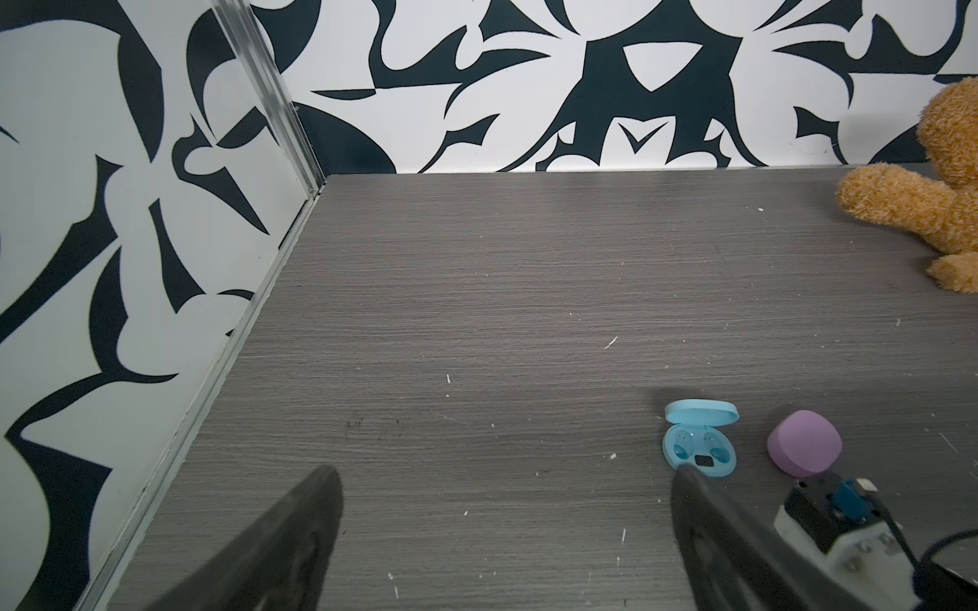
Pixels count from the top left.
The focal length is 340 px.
(1) The pale purple oval case located at (803, 442) sits on which side of the fingers, left or right?
Solution: Right
(2) Would you say the blue charging case located at (694, 444) is left or right of the gripper?
Solution: Right
(3) What distance separates the blue charging case located at (694, 444) from the camera (centimetres)?
Solution: Approximately 30.4 cm
